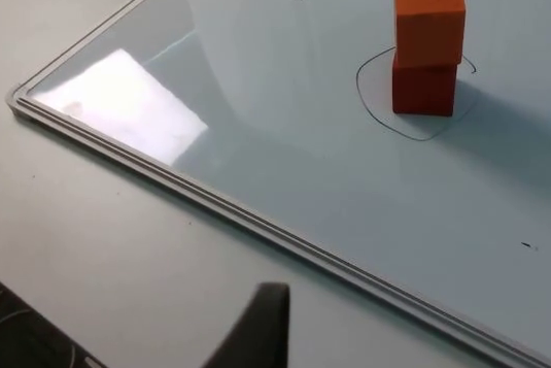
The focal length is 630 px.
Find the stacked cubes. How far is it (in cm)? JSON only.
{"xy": [429, 45], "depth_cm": 47.0}
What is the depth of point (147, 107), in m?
0.568
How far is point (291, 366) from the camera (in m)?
0.400
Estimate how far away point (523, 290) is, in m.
0.413
